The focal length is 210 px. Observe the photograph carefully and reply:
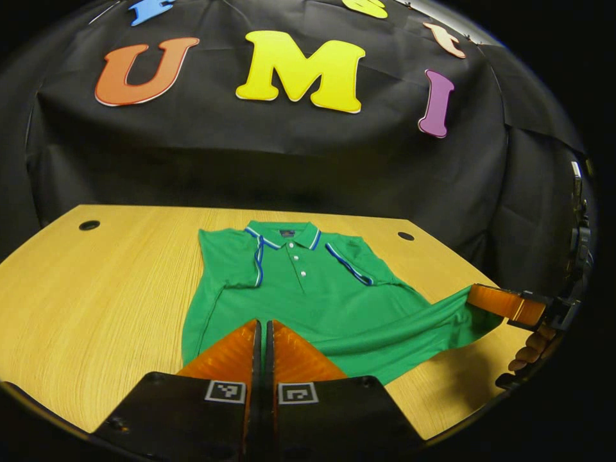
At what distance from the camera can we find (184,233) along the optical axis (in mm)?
340

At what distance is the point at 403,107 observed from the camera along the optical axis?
46.1 cm

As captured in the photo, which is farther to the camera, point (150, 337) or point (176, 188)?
point (176, 188)

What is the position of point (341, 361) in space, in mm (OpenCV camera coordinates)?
(38, 139, 157)

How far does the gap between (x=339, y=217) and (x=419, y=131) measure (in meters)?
0.417

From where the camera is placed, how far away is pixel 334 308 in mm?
241

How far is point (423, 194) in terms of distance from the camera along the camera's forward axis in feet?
2.118

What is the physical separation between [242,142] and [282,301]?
1.304 ft

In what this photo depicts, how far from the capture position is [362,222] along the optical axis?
0.539 meters

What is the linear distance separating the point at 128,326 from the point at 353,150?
604mm

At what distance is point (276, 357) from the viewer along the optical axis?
0.086m

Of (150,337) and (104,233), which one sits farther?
(104,233)

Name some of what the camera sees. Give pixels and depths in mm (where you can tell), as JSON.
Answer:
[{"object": "green polo shirt", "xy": [301, 291], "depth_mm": 264}, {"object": "wooden table", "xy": [89, 289]}]

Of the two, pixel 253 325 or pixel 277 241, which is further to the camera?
pixel 277 241

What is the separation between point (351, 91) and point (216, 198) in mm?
482

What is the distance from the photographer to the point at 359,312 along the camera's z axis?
23.7 centimetres

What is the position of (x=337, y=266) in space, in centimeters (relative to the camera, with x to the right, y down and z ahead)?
(5.0, 6.6, 33.3)

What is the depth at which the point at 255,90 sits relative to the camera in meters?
0.363
